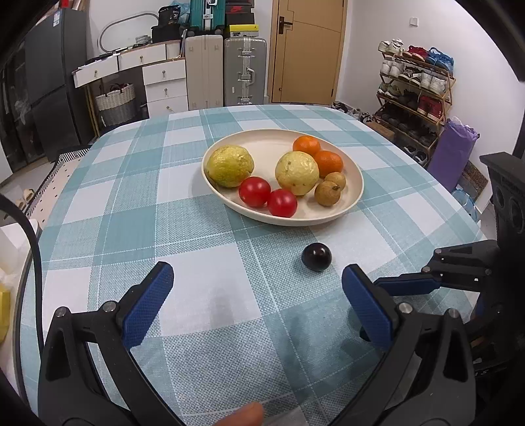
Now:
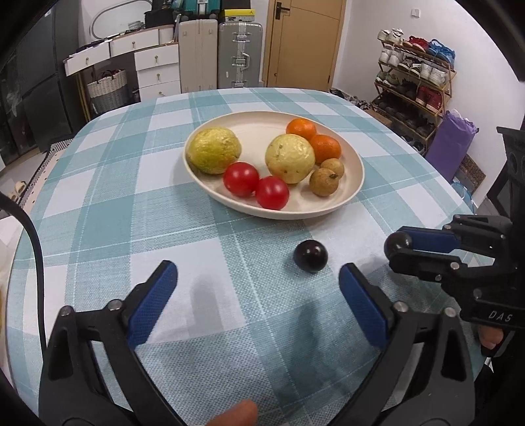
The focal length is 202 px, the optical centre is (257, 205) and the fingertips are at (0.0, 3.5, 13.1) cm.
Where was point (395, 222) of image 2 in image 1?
[393, 228]
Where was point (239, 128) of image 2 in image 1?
[250, 145]
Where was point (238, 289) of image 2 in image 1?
[254, 286]
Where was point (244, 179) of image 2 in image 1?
[257, 192]
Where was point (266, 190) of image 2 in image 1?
[277, 201]
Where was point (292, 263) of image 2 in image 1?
[301, 264]
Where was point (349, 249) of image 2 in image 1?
[351, 252]
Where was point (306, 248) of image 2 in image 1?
[313, 250]
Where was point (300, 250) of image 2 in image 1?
[307, 252]
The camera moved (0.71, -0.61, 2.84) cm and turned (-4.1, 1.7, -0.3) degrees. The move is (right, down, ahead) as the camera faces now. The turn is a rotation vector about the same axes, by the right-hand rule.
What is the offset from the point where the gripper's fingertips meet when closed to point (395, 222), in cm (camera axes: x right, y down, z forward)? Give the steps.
In image 1: (393, 228)
Lens distortion: large, but it has little effect on this depth
Without the rotation = (393, 228) rotated by (4.1, -1.7, 0.3) degrees = (384, 214)
Parallax in x = 384 - 395 = -11 px
Pixels from centre = 384 - 257 = 127 px
Depth = (focal length * move right - pixels from centre * move ahead) / parallax = (202 * 0.71 - 127 * 2.84) / (-11) = (143.42 - 360.68) / (-11) = -217.26 / (-11) = 19.8 cm
Right of the camera: about 16.3 cm
Down from the camera: about 2.0 cm
From the fingertips = (right, down, depth) - fingertips = (16.3, 2.0, 19.8) - (0.0, 3.5, 13.1) = (16.3, -1.5, 6.7) cm
If I closed now, would that point be between the fingertips? no
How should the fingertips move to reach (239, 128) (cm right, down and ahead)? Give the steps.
In image 1: (250, 145)
Lens distortion: small
Without the rotation = (250, 145) rotated by (4.1, -1.7, 0.3) degrees = (244, 129)
Parallax in x = 244 - 239 = 5 px, too small to triangulate
Depth by eye: about 30.8 cm
Right of the camera: about -2.9 cm
Down from the camera: about -12.4 cm
From the fingertips = (right, down, depth) - fingertips = (-2.9, -12.4, 30.8) - (0.0, 3.5, 13.1) = (-2.9, -15.9, 17.7) cm
If I closed now, would that point be between the fingertips? no
